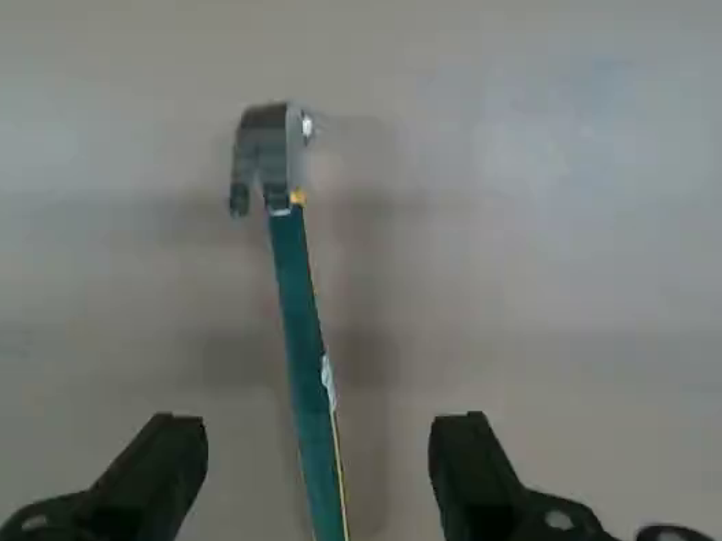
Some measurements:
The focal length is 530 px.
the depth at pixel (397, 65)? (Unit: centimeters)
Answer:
around 28.0cm
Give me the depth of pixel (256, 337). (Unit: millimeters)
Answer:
around 308mm
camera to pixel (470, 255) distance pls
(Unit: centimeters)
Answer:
around 29.4cm
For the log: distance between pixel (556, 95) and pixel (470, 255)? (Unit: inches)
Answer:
around 3.8in
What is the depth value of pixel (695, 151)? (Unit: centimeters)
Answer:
around 27.9cm
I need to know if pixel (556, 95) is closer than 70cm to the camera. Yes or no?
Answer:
yes
